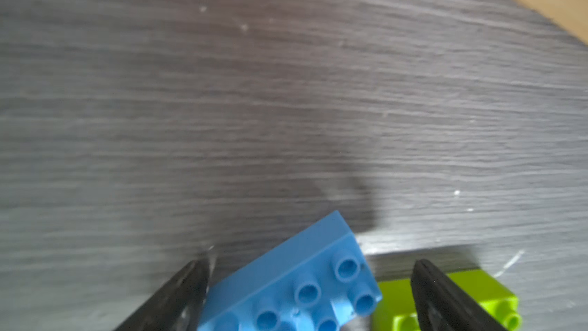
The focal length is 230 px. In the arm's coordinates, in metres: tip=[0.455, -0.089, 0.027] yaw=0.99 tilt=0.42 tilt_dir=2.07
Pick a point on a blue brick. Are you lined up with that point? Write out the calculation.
Blue brick: pixel (290, 303)
Going straight down, the gripper lands at: (305, 274)
Error right in the image ≈ -0.007 m
Error up in the image ≈ -0.004 m
Image right, in the arm's axes = (cos(yaw), sin(yaw)) = (cos(0.99), sin(0.99)) = (0.549, 0.836)
Image up, in the arm's axes = (-sin(yaw), cos(yaw)) = (-0.836, 0.549)
Move = error right · image right + error up · image up = -0.007 · (0.549, 0.836) + (-0.004) · (-0.836, 0.549) = (0.000, -0.008) m
Target = tip + move = (0.455, -0.089) + (0.000, -0.008) = (0.455, -0.097) m
Distance to move = √(0.000² + (-0.008)²) = 0.008 m
Lined up (within 0.02 m)? 0.008 < 0.02, so yes
